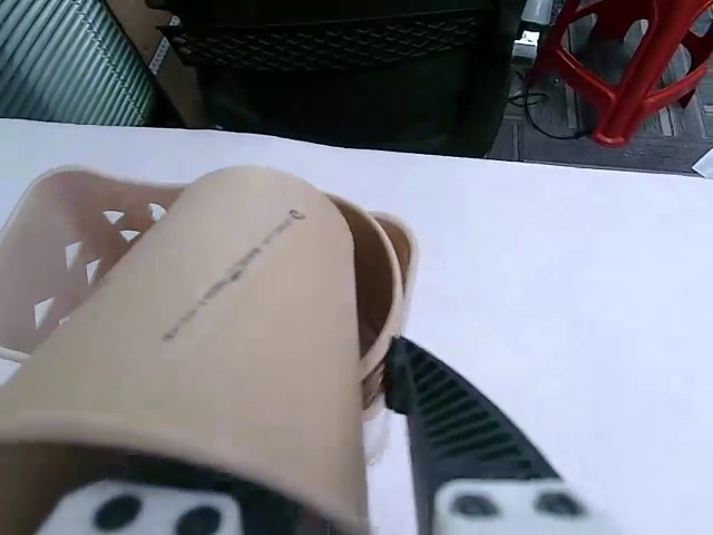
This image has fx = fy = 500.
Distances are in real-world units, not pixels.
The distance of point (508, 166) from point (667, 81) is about 110.1 centimetres.
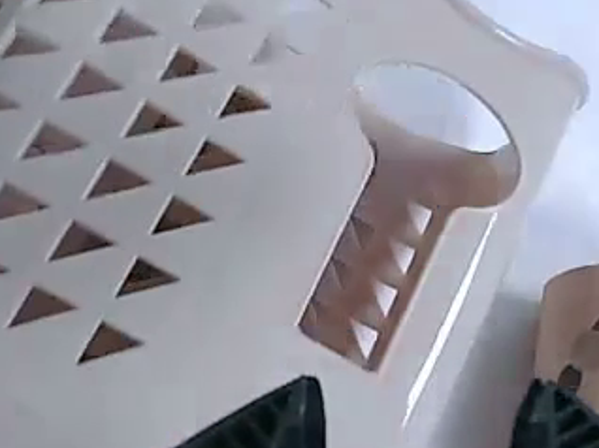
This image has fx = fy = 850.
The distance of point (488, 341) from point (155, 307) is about 14.1 centimetres.
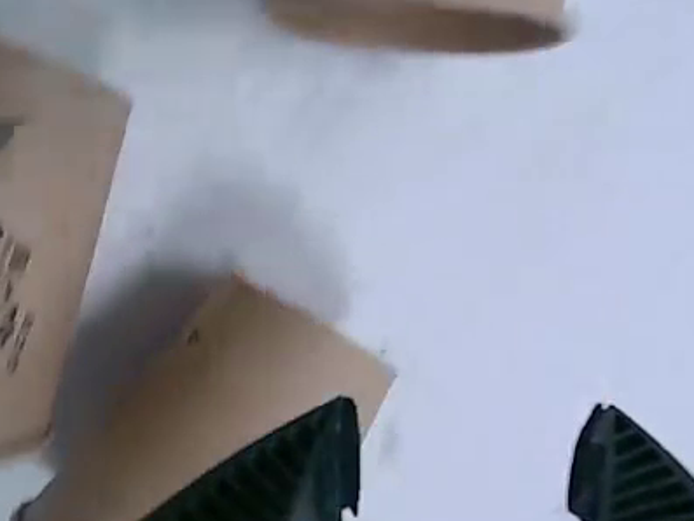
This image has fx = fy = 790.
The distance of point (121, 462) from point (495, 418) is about 13.3 centimetres.
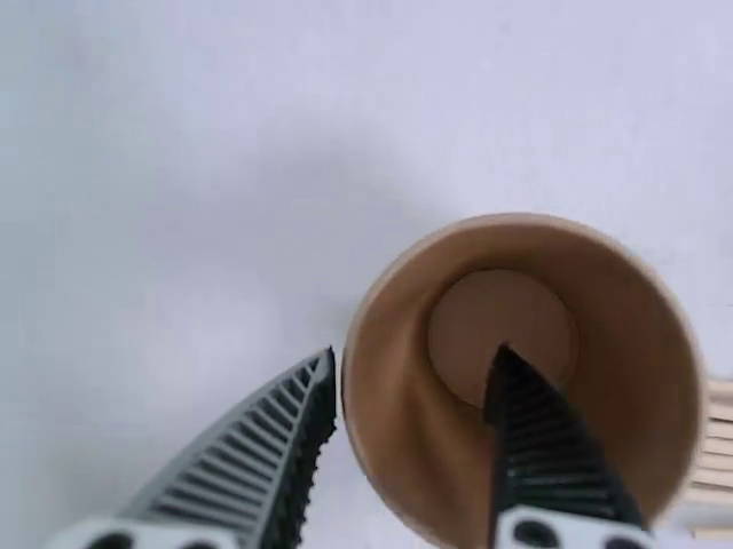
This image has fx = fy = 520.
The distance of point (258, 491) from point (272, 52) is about 16.0 centimetres.
